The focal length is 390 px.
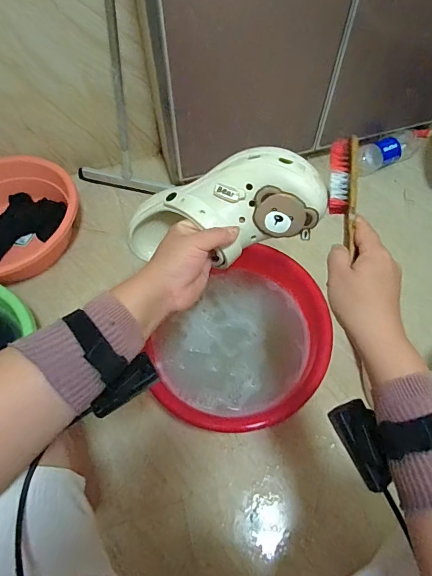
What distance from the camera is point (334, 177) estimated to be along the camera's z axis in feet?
1.396

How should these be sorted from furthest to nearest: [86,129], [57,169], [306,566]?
[86,129] → [57,169] → [306,566]

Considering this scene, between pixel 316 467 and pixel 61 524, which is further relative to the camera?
pixel 316 467

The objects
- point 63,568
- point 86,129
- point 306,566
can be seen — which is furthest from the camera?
point 86,129

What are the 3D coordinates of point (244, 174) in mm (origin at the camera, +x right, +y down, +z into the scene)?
(35, -136, 437)

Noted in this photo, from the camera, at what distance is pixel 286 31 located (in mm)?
744

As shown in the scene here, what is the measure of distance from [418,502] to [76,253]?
0.883 m

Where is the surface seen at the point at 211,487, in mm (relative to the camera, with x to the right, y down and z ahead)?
(-5, 346, 764)

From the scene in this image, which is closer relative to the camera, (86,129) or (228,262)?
(228,262)

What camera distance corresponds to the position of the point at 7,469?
1.095ft

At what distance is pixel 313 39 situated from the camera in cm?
73.5

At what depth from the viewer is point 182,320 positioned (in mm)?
813

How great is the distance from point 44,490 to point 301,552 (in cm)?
49.1

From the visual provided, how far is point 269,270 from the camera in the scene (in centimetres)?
86.4

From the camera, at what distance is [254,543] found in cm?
71.9

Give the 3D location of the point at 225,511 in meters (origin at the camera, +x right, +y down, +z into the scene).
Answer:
(0.020, 0.377, 0.745)

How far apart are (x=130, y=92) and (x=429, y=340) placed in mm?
910

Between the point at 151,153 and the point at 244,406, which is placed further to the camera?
the point at 151,153

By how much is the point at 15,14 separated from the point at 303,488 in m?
1.067

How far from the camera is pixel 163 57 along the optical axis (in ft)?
2.247

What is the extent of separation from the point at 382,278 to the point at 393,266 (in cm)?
1.9

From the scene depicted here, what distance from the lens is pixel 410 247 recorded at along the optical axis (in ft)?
3.146

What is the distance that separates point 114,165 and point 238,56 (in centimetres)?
47.0
